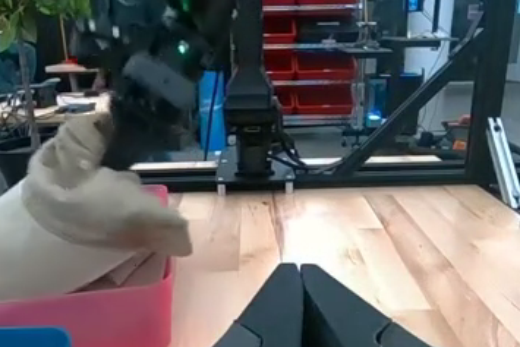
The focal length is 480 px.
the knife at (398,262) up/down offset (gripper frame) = knife not visible
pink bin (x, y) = (101,315)
